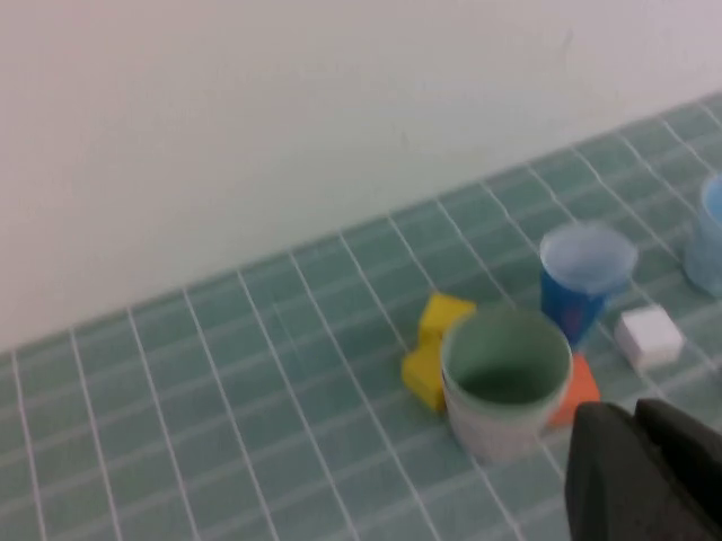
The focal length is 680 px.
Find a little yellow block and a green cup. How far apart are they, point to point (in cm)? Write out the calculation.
Little yellow block: pixel (422, 363), depth: about 50.9 cm
Green cup: pixel (504, 355), depth: about 47.3 cm
Difference across the image: about 5.4 cm
Depth difference = 50.9 - 47.3 = 3.6 cm
Distance = sqrt(difference across the image^2 + depth difference^2) = sqrt(5.4^2 + 3.6^2) = 6.5 cm
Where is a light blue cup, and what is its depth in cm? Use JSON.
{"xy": [703, 254], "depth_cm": 56.3}
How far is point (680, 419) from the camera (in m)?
0.104
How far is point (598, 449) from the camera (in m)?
0.098
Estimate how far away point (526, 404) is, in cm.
47.6
